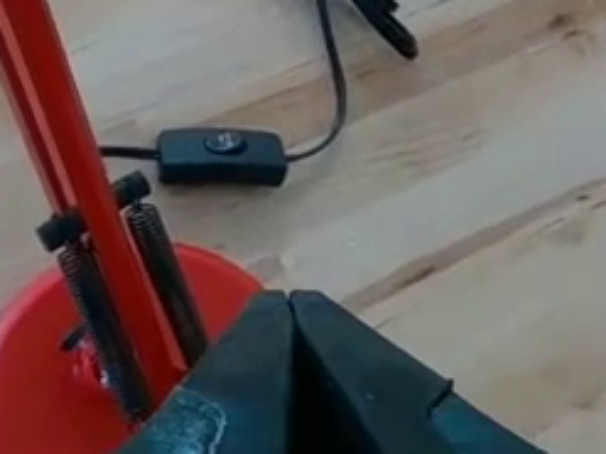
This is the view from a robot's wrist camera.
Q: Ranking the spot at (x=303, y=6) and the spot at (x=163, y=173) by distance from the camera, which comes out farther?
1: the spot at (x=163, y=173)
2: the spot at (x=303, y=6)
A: 2: the spot at (x=303, y=6)
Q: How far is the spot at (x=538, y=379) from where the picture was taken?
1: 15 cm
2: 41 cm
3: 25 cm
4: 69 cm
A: 2: 41 cm
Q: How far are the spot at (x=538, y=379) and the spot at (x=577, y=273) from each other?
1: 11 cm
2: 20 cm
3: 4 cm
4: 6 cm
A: 4: 6 cm
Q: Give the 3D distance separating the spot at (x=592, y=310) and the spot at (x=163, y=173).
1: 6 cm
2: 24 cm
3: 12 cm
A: 2: 24 cm
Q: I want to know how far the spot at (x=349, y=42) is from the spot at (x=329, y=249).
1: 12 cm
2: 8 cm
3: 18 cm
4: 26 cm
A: 1: 12 cm
